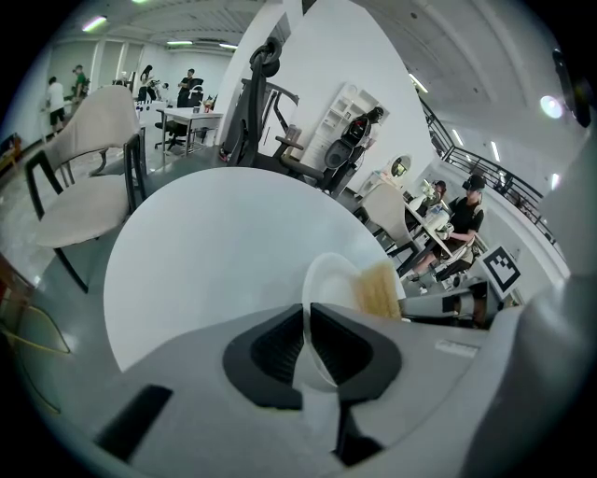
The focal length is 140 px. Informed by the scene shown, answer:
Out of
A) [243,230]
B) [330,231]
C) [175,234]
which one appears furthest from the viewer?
[330,231]

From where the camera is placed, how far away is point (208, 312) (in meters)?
0.107

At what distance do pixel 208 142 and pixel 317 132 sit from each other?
69.98 inches

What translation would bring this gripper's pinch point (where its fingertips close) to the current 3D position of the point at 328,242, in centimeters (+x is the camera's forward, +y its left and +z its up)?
(15.2, -4.0, 4.4)

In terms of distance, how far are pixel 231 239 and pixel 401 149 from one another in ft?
11.381

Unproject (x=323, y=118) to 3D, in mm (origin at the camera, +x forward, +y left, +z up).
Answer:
(1993, -343, 2054)

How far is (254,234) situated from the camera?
19.3 cm

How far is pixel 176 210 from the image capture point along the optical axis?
15.5 cm

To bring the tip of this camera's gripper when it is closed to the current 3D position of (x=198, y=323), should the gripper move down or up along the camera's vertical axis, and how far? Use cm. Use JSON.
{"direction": "down", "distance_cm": 2.3}

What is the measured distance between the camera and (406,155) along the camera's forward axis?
2.342 m

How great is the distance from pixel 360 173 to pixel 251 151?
2656mm

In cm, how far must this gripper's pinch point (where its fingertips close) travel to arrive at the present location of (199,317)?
10.4

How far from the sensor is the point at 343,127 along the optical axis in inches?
81.74

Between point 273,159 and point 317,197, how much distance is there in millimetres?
863

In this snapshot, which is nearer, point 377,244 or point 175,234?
point 175,234

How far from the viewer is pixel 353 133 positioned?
1424mm

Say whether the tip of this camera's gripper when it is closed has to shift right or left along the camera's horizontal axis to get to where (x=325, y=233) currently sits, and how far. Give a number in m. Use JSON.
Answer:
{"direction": "right", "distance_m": 0.035}

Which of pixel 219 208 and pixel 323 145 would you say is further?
pixel 323 145

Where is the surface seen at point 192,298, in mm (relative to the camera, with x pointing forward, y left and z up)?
(106, 103, -57)

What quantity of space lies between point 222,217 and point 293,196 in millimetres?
167

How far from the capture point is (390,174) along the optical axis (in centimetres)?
258.1

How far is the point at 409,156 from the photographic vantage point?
7.707 feet

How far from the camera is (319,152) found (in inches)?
81.96

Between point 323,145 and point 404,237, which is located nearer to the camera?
point 404,237

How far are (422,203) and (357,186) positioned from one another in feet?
6.068

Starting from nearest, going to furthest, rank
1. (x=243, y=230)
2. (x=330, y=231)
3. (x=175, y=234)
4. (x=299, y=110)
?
1. (x=175, y=234)
2. (x=243, y=230)
3. (x=330, y=231)
4. (x=299, y=110)

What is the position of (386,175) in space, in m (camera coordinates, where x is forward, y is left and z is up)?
(2.581, -1.750, 1.291)
